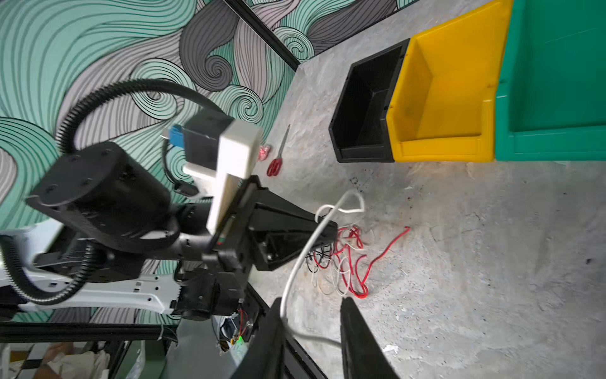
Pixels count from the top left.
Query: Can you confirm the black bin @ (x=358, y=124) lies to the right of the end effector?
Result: Yes.
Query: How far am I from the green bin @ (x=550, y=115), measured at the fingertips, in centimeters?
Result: Approx. 33 centimeters.
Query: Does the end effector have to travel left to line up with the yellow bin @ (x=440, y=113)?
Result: No.
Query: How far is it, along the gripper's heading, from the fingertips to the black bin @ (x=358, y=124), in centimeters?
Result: Approx. 38 centimeters.
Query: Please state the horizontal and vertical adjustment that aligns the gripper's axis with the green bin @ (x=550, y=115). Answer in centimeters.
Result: Right by 27 centimeters and up by 5 centimeters.
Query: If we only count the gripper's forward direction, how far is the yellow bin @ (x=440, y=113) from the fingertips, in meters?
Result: Approx. 0.28 meters.
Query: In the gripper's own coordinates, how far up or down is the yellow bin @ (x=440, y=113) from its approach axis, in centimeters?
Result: Up by 3 centimeters.
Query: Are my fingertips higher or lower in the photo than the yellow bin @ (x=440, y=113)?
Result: Lower.
